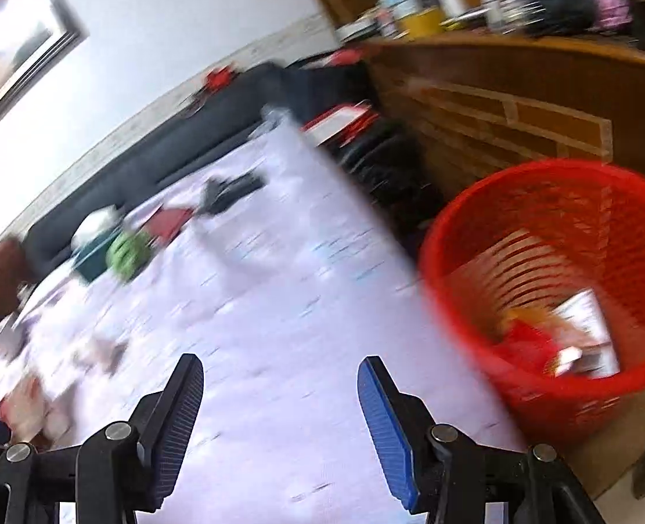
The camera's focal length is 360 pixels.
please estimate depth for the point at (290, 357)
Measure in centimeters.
The point at (290, 357) lies at roughly 27.3 centimeters from the camera.
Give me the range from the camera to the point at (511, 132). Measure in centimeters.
From the lens, the point at (511, 132) is about 58.6 centimeters away.
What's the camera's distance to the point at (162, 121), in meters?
From the lens, the point at (162, 121) is about 1.654 meters away.
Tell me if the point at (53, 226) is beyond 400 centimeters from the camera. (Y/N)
N
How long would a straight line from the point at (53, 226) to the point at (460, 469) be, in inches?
The 3D distance between the point at (53, 226) and the point at (460, 469) comes to 85.9 inches.
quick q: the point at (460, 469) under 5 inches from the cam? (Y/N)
Y
